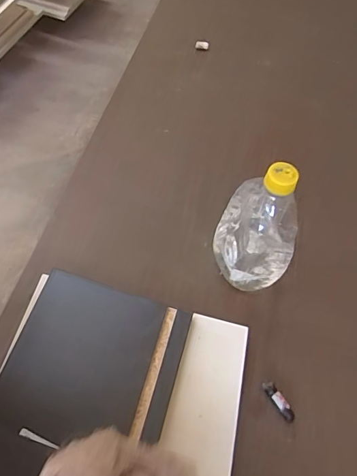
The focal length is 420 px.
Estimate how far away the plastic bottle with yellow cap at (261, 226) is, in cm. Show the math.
Edges: (274, 162), (252, 291)
Real span ≈ 15.3 cm
Span in pixels = √((274 − 252)² + (291 − 162)²) = 131 px
Distance = focal length × real span / span in pixels = 420 × 15.3 / 131 = 49.1 cm
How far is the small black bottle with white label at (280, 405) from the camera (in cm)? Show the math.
Edges: (265, 382), (293, 421)
Real span ≈ 5.4 cm
Span in pixels = √((293 − 265)² + (421 − 382)²) = 48 px
Distance = focal length × real span / span in pixels = 420 × 5.4 / 48 = 47.2 cm
